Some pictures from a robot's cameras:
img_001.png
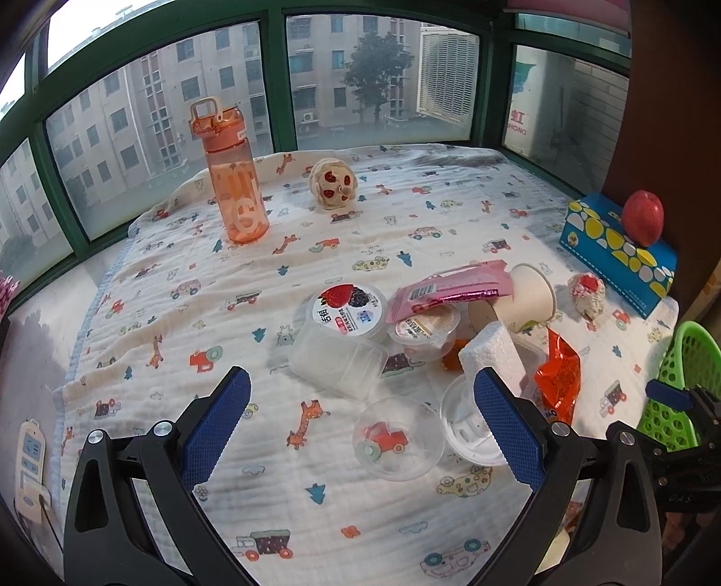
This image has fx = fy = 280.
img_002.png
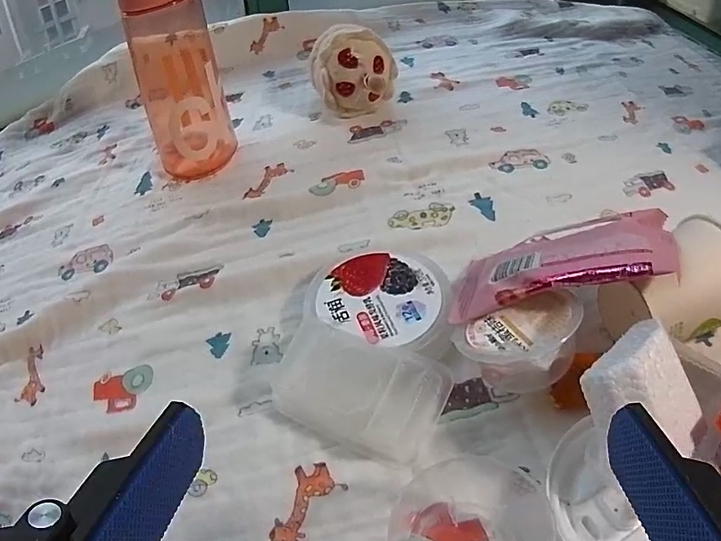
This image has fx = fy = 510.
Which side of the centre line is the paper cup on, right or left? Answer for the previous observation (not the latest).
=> right
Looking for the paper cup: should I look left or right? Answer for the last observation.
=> right
